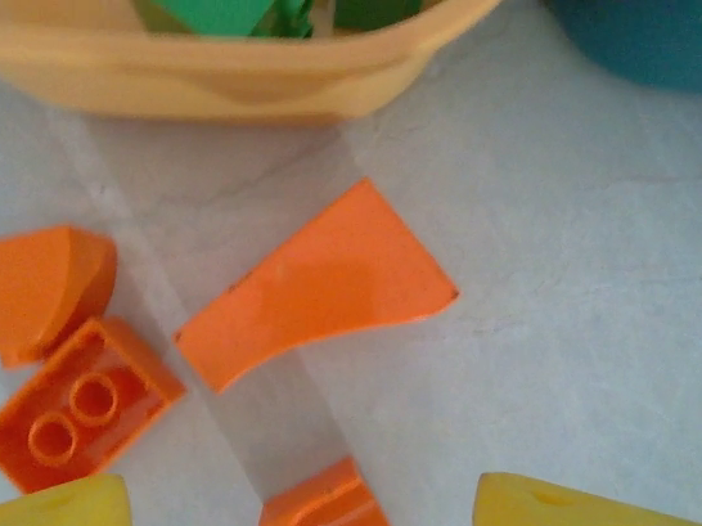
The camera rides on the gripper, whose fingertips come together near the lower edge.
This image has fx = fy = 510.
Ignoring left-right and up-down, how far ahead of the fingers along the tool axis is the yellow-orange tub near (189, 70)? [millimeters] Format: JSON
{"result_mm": 37}
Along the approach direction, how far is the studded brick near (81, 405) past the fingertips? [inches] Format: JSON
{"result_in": 1.8}
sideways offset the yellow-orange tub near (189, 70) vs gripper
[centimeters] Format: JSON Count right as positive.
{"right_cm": -2.1}
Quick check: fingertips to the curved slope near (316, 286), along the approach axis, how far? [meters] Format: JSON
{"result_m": 0.047}
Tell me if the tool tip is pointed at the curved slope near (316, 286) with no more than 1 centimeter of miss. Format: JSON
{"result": false}
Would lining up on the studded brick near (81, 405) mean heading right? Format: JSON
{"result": false}
